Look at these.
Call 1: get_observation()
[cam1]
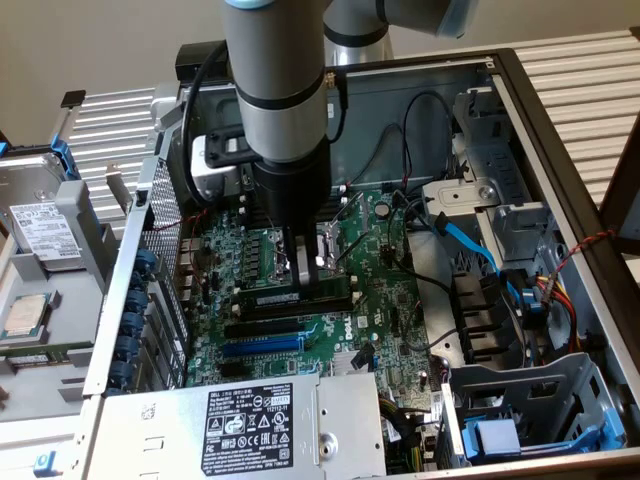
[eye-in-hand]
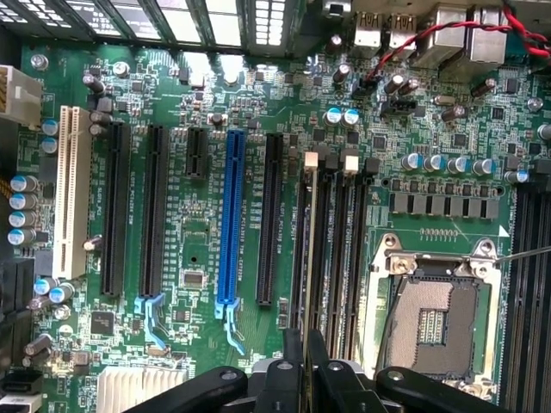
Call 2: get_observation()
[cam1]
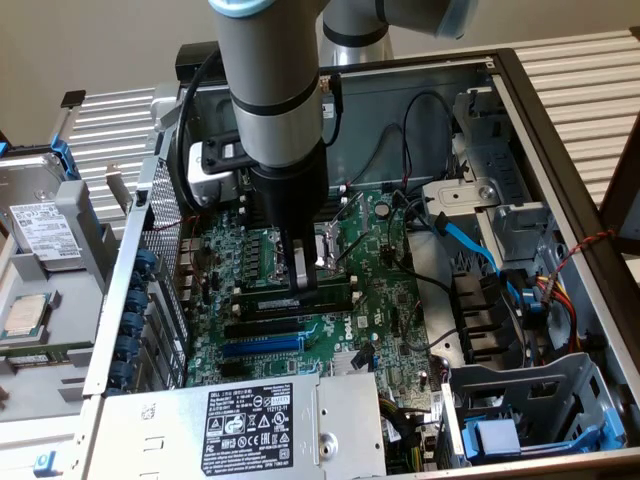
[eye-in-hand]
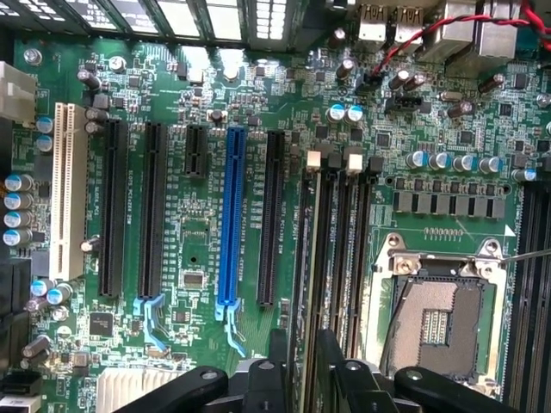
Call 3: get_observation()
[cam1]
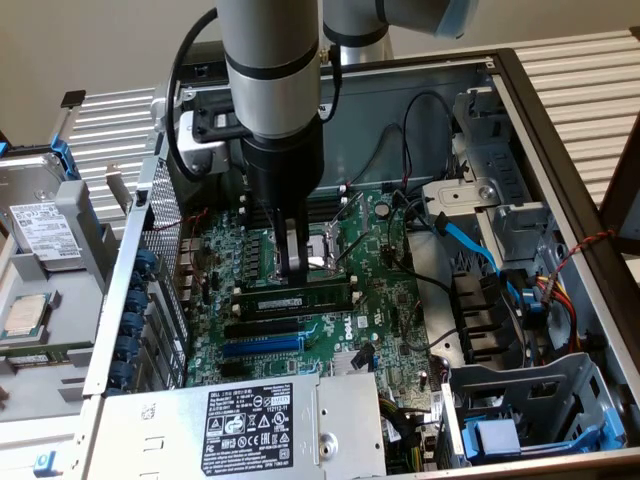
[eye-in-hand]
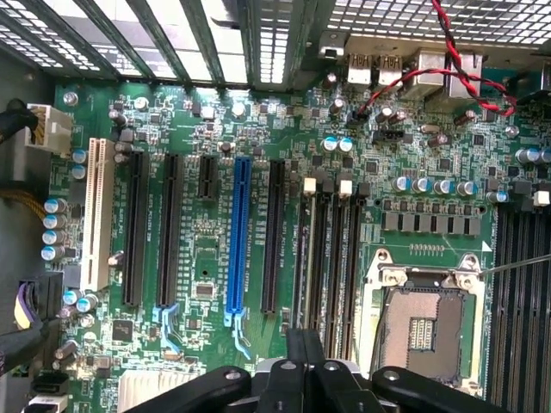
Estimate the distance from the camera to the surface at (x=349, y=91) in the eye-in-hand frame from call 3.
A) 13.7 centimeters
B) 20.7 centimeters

B) 20.7 centimeters

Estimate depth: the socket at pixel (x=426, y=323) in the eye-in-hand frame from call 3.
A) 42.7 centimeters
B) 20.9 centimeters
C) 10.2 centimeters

B) 20.9 centimeters

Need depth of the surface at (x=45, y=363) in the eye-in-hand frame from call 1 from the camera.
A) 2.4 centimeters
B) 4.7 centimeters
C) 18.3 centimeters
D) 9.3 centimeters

C) 18.3 centimeters

